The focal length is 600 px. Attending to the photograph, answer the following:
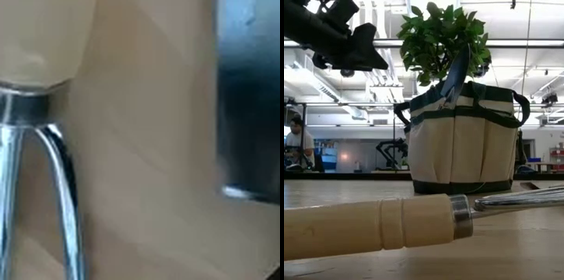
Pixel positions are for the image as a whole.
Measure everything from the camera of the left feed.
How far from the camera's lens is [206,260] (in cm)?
10.1

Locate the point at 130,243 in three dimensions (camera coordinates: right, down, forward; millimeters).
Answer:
(-1, 17, 102)

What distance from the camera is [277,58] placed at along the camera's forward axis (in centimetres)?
7.7

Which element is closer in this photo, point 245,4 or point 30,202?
point 245,4

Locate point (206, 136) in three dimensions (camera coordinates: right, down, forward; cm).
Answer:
(1.0, -0.1, 9.1)

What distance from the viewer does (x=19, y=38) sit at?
0.08 m

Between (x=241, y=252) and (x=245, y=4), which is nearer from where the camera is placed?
(x=245, y=4)

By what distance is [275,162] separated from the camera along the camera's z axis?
0.08 metres

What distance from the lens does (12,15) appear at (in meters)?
0.08

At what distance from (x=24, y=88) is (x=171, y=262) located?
0.120 feet

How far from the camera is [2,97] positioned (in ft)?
0.29

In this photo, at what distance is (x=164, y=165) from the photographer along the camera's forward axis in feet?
0.31

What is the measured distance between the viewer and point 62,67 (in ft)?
0.28
